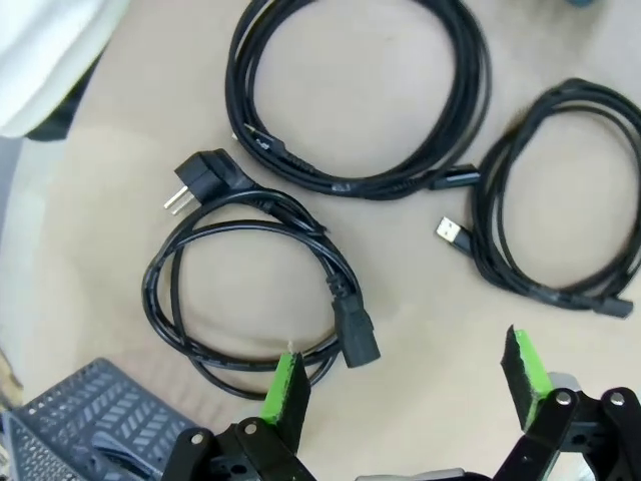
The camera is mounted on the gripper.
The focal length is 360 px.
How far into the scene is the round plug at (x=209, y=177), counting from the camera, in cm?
21.5 centimeters
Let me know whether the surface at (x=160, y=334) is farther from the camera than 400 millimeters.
No
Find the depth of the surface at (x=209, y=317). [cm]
27.1 centimeters
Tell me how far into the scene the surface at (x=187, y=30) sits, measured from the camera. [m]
0.222 meters
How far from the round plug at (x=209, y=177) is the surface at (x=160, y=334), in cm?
12.7 centimeters
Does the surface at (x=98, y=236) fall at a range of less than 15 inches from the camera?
Yes
